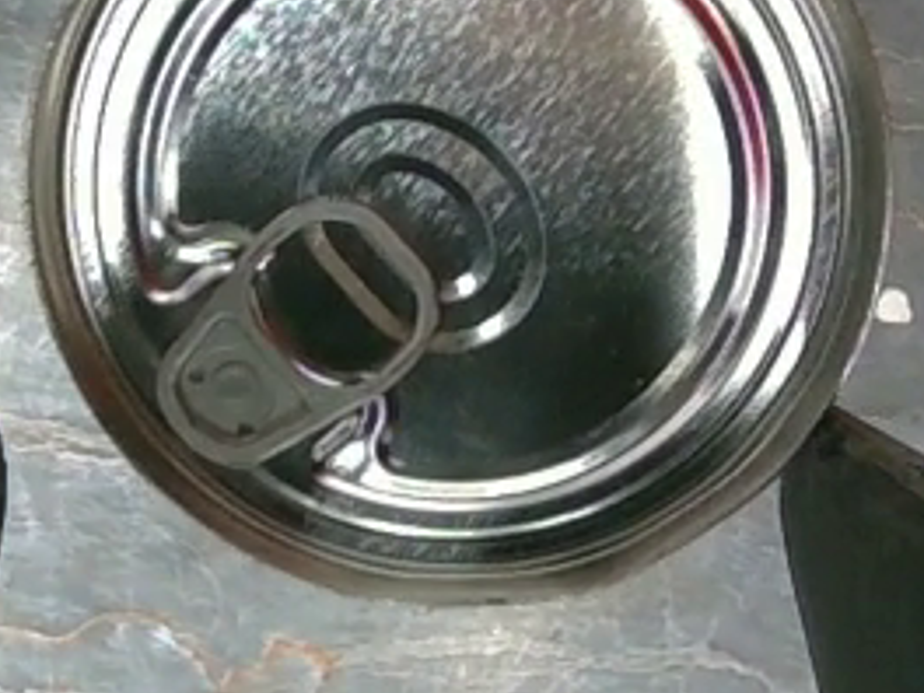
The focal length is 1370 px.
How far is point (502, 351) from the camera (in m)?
0.14
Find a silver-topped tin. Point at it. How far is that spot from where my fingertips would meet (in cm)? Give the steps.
Where the fingertips would meet: pixel (385, 453), depth: about 14.9 cm
Silver-topped tin: pixel (453, 33), depth: about 13.1 cm
Forward = object depth - fingertip depth = 13.1 - 14.9 = -1.8 cm
Right of the fingertips: about 0.7 cm
Down from the fingertips: about -4.2 cm
Straight-line distance = sqrt(forward^2 + right^2 + down^2) = sqrt((-1.8)^2 + 0.7^2 + (-4.2)^2) = 4.6 cm
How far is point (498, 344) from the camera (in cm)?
14.0
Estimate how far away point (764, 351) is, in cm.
13.6
